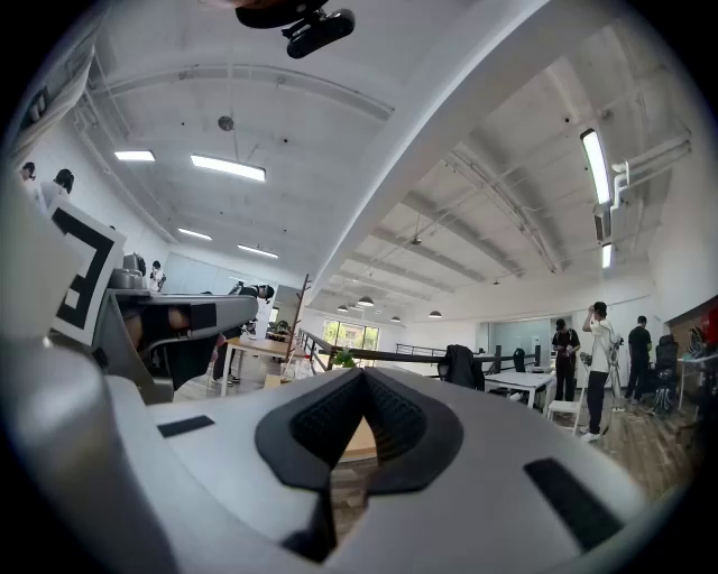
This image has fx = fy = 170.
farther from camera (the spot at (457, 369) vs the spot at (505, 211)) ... the spot at (505, 211)
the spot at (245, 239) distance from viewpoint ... 5.25 meters
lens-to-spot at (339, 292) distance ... 7.13 meters
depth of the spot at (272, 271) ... 5.51 meters
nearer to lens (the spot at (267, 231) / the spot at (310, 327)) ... the spot at (267, 231)
